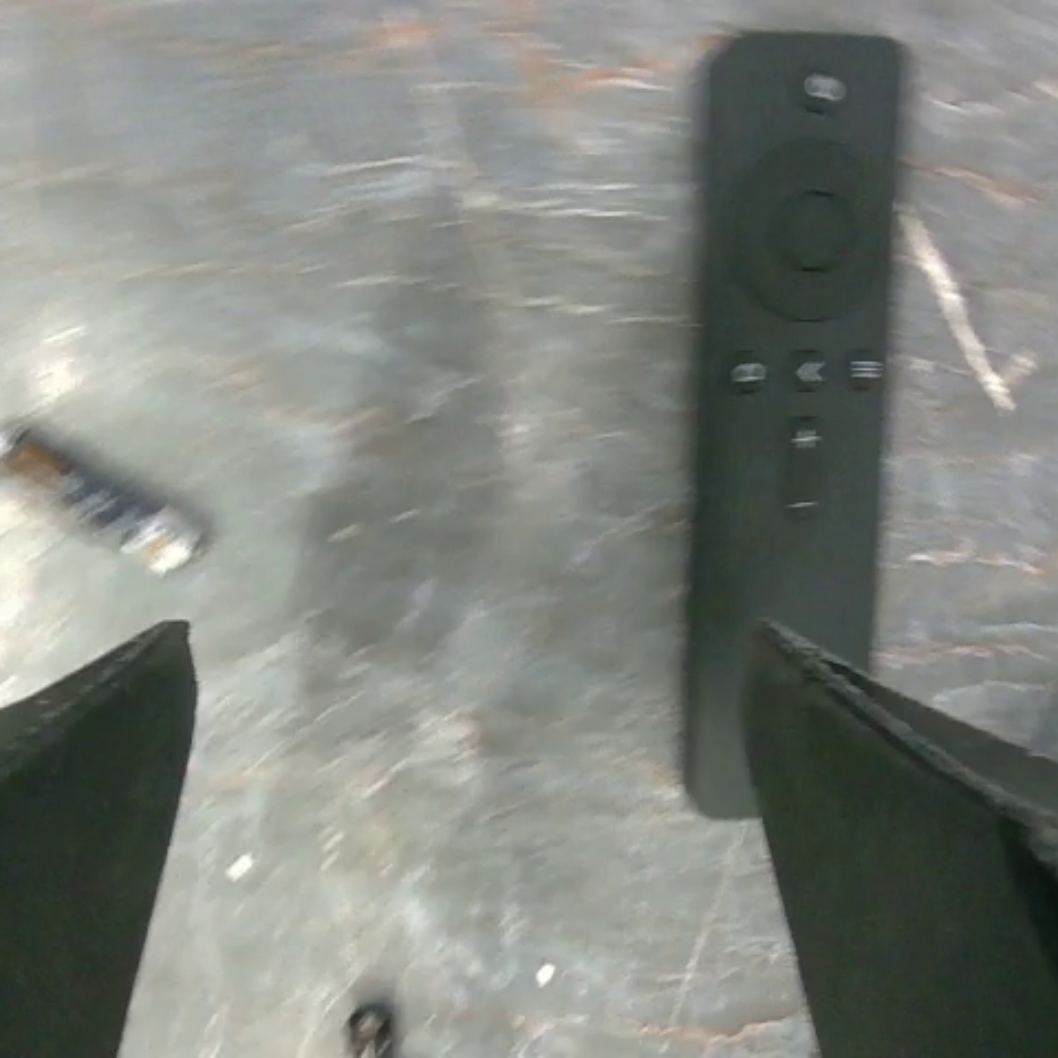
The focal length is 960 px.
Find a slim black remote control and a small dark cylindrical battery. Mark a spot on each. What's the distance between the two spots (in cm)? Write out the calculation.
Slim black remote control: at (801, 89), depth ≈ 17.1 cm
Small dark cylindrical battery: at (29, 457), depth ≈ 17.6 cm
Gap in the image plane ≈ 15.6 cm
Depth gap = 17.6 - 17.1 = 0.5 cm
Straight-line distance = sqrt(gap in the image plane^2 + depth gap^2) = sqrt(15.6^2 + 0.5^2) = 15.6 cm
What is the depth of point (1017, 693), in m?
0.21
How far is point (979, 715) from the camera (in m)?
0.21
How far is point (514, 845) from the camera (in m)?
0.21
